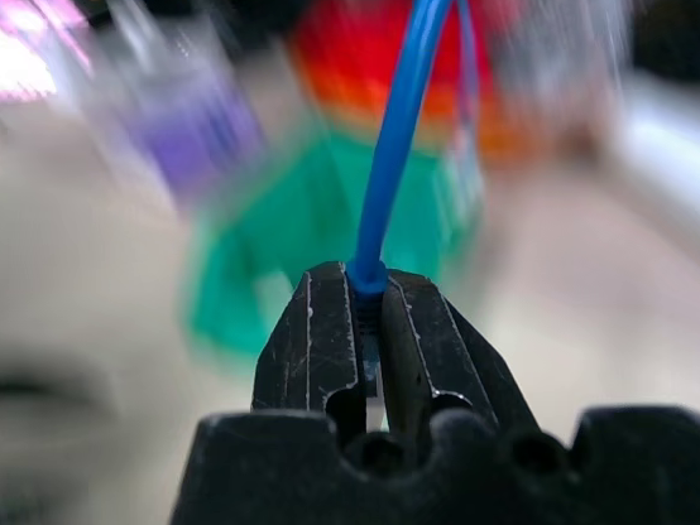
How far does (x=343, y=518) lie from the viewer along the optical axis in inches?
1.93

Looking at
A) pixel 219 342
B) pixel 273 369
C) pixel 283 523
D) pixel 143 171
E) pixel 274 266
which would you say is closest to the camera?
pixel 283 523

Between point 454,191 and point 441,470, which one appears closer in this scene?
point 441,470

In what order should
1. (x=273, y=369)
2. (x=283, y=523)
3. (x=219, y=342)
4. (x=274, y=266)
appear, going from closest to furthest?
(x=283, y=523)
(x=273, y=369)
(x=219, y=342)
(x=274, y=266)

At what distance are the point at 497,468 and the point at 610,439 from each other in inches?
0.58

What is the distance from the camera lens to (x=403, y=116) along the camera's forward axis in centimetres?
8.0

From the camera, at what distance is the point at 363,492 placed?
0.052m

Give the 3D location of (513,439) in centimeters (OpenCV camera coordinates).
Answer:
(2.0, 2.2, 6.3)

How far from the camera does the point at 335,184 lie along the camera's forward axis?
13.03 inches

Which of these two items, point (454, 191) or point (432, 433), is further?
point (454, 191)

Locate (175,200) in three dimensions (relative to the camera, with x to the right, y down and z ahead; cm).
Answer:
(-14.2, -5.1, 40.1)

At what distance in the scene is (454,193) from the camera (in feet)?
0.990

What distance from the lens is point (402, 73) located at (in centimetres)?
7.9

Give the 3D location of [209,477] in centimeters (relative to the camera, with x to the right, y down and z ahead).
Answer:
(-1.5, 2.3, 5.2)

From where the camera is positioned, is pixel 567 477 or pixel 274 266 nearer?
pixel 567 477

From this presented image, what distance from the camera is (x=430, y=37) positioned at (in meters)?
0.078

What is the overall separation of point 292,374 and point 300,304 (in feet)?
0.053

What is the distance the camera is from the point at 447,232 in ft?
0.955

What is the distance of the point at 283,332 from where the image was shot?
75mm

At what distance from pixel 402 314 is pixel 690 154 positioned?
1.119 feet

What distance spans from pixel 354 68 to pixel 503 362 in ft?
1.213

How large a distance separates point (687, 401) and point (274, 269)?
0.762 ft
